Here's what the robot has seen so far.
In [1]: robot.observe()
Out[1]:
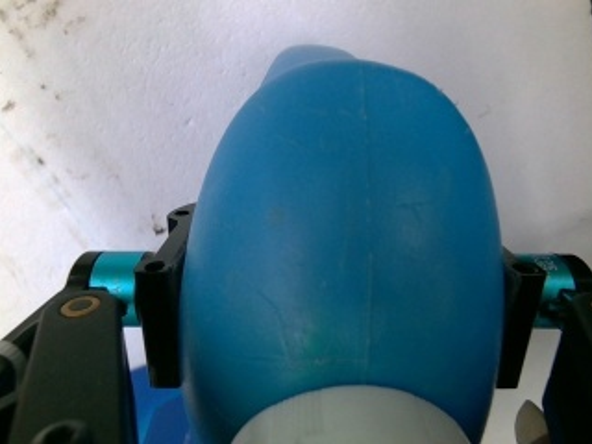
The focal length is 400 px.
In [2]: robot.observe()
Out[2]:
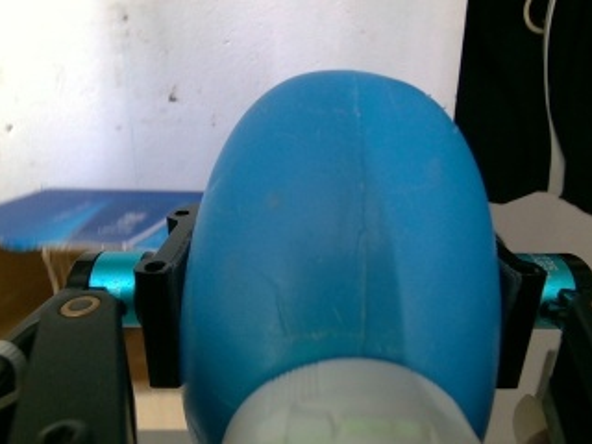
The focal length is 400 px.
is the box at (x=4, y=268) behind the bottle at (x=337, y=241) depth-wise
Yes.

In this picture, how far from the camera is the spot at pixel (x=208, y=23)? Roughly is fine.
34cm.

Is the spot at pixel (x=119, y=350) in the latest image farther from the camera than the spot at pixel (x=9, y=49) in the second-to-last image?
No.

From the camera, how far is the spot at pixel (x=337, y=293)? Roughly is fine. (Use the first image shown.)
6cm.

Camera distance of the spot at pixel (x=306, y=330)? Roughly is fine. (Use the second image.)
6cm.

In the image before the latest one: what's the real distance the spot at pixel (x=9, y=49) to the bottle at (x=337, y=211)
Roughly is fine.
22cm.

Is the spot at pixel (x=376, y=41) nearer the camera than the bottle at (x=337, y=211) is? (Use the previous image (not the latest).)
No.

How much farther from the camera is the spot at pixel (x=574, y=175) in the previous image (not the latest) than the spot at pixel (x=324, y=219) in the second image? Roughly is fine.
17cm.

